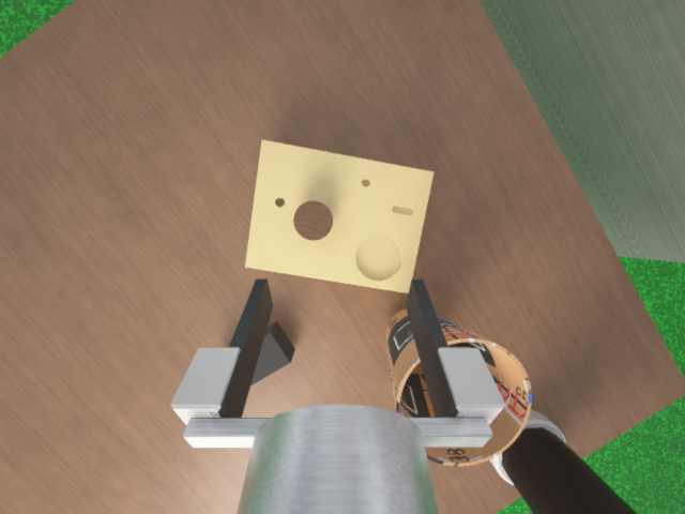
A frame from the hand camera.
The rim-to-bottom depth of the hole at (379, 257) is 0.004 m.
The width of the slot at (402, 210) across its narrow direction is 0.007 m.
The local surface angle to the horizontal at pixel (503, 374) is 83°.
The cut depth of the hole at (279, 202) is 0.011 m.
